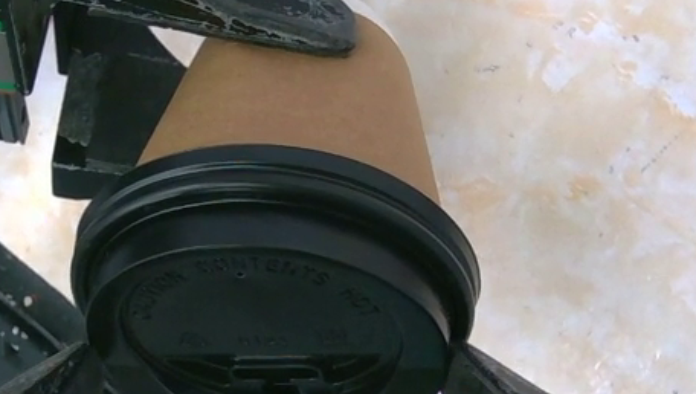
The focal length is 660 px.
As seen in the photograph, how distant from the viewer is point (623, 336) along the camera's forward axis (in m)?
0.319

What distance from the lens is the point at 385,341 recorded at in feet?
0.441

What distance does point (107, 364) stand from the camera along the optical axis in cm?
14.1

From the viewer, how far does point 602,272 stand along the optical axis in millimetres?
321

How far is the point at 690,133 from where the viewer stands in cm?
31.9

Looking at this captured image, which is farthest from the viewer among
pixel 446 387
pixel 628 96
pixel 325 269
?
pixel 628 96

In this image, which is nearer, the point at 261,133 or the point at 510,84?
the point at 261,133

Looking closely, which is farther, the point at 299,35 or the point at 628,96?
the point at 628,96

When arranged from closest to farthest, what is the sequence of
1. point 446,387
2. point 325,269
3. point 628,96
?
1. point 325,269
2. point 446,387
3. point 628,96

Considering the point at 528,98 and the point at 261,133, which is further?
the point at 528,98

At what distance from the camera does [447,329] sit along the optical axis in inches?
5.26

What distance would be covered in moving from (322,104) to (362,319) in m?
0.049

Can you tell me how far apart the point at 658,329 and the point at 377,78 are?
223mm

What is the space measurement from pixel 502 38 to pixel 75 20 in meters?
0.198

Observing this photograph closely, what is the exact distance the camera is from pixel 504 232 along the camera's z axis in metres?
0.328

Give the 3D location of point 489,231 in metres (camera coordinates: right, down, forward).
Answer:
(0.068, 0.017, 0.329)

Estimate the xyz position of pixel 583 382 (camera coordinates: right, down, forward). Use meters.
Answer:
(0.113, 0.090, 0.320)

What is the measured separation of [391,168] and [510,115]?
0.679ft

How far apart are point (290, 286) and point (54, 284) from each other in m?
0.287

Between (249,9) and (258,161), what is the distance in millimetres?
51

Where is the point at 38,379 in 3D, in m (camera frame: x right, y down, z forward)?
(-0.054, 0.032, 0.109)

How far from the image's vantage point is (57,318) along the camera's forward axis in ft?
1.194

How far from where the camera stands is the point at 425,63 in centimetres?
33.8
